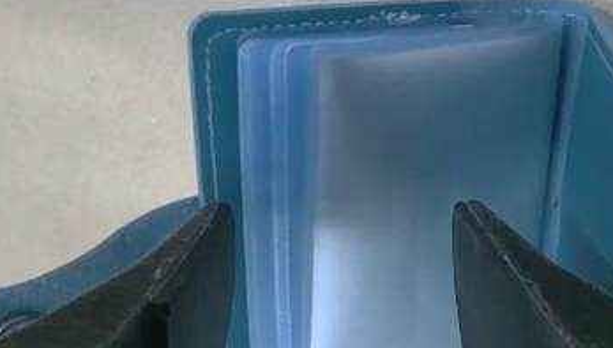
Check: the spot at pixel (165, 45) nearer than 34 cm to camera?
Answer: yes
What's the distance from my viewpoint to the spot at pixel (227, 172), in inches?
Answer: 6 in.
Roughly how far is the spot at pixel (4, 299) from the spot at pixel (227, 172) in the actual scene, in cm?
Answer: Straight line: 5 cm.
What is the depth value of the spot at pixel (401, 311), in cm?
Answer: 17 cm.
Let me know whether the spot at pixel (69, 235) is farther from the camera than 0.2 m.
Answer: yes
